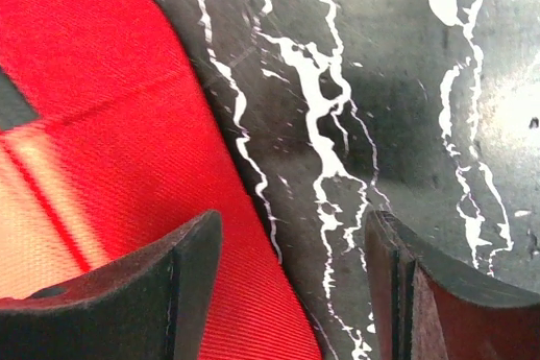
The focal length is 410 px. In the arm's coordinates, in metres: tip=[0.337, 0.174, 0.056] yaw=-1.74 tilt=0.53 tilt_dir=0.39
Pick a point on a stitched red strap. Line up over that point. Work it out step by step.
Stitched red strap: pixel (122, 157)
Going straight down, the gripper lands at: (321, 170)
Error right in the picture ≈ -0.048 m
Error up in the picture ≈ 0.027 m
Picture right, in the arm's axes = (cos(yaw), sin(yaw)) = (cos(-1.74), sin(-1.74)) = (-0.168, -0.986)
Picture up, in the arm's axes = (-sin(yaw), cos(yaw)) = (0.986, -0.168)
Move = error right * picture right + error up * picture up = -0.048 * (-0.168, -0.986) + 0.027 * (0.986, -0.168) = (0.035, 0.043) m
Target = tip + move = (0.337, 0.174) + (0.035, 0.043) = (0.372, 0.217) m
Length of the move = sqrt(0.035^2 + 0.043^2) = 0.055 m
Lined up before moving (within 0.02 m)? 0.055 >= 0.02, so no
